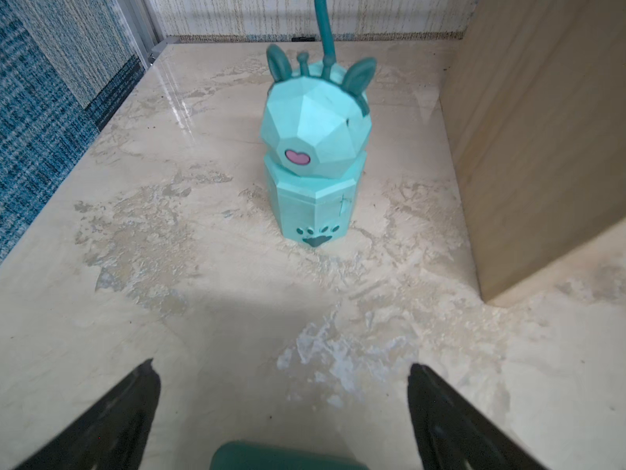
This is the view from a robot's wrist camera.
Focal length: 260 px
gripper pushed 0.17 meters where it points... still short of the teal animal-shaped lamp at (314, 163)?
No.

How far is the teal animal-shaped lamp at (314, 163) displaced sideways from the gripper fingers, in meters? Tell me briefly.
I'd say 0.014 meters right.

Which way, up or down in the wrist camera picture, should the jaws move so they point straight at the teal animal-shaped lamp at (314, 163)? Tell me briefly.
It has to go up to point at the teal animal-shaped lamp at (314, 163).

